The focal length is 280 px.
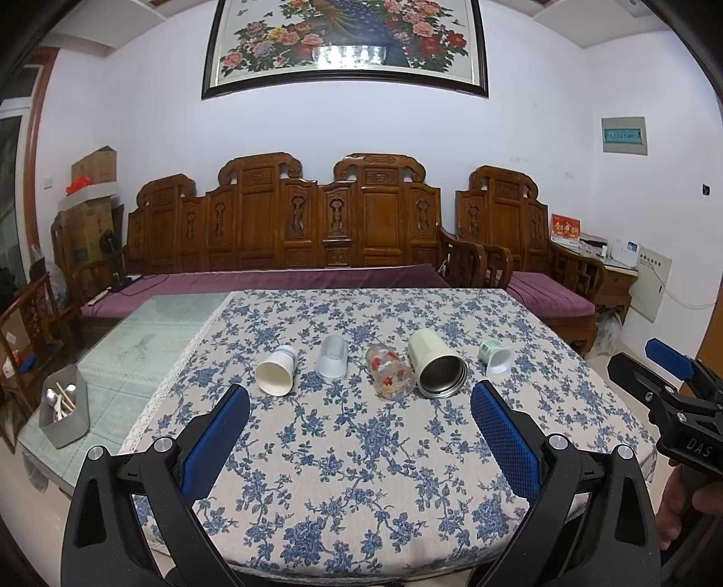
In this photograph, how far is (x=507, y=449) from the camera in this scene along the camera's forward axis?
0.078 metres

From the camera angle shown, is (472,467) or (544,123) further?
(544,123)

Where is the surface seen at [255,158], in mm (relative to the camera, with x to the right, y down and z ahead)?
(-622, -874, 1380)

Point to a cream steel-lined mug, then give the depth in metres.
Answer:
(436,369), 0.471 metres

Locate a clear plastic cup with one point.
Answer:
(333, 357)

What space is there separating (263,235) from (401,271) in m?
0.807

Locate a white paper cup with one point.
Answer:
[277,371]

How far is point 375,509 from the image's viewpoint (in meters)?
0.278

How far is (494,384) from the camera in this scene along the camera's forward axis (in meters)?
0.492

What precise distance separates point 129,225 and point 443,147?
2190 millimetres

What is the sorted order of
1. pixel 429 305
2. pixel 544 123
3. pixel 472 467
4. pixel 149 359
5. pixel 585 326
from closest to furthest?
1. pixel 472 467
2. pixel 149 359
3. pixel 429 305
4. pixel 585 326
5. pixel 544 123

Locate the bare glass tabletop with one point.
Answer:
(149, 334)

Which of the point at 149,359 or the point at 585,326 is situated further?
the point at 585,326

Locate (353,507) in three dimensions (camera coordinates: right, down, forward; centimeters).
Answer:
(-1.0, 24.8, 27.8)

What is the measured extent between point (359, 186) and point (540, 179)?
124.5cm

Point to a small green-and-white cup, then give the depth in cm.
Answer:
(496,357), 51.0 cm

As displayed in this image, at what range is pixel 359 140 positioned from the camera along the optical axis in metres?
1.393

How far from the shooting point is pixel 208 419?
83mm

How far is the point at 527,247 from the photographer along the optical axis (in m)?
1.544

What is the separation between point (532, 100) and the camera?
124.4 centimetres

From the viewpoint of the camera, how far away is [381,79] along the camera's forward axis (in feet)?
4.028

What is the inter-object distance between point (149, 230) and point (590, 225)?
3219 mm

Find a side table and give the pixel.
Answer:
(619, 271)
